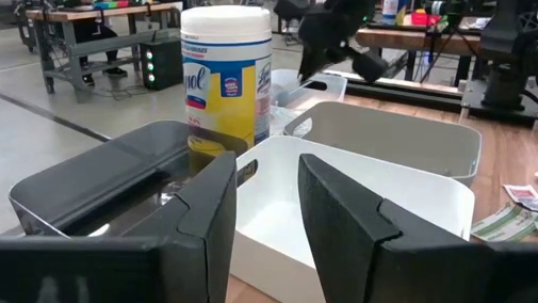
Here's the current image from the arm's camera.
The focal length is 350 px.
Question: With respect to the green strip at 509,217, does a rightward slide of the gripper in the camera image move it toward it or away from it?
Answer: toward it

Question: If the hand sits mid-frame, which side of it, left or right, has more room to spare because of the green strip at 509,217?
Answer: left

